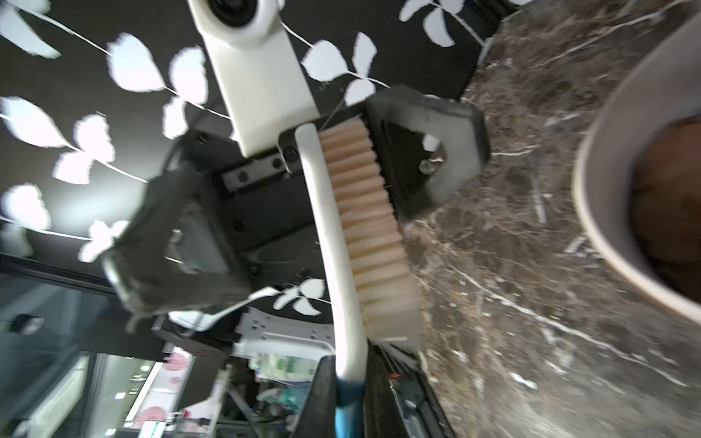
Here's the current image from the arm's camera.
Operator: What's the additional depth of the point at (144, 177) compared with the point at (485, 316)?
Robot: Around 17.4 cm
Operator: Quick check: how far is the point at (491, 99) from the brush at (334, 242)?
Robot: Around 62.8 cm
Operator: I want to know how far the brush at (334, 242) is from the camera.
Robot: Around 8.4 cm
